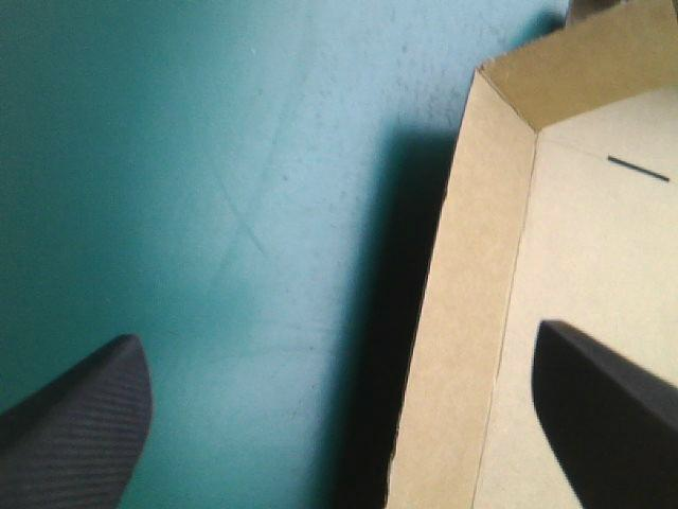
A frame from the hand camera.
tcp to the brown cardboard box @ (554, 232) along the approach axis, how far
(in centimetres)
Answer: approx. 22.0 cm
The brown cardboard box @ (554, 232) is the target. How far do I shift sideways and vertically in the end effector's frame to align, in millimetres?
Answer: right by 145 mm and down by 53 mm
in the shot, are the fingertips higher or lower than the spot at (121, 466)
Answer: higher
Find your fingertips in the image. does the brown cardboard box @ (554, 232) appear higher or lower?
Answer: higher
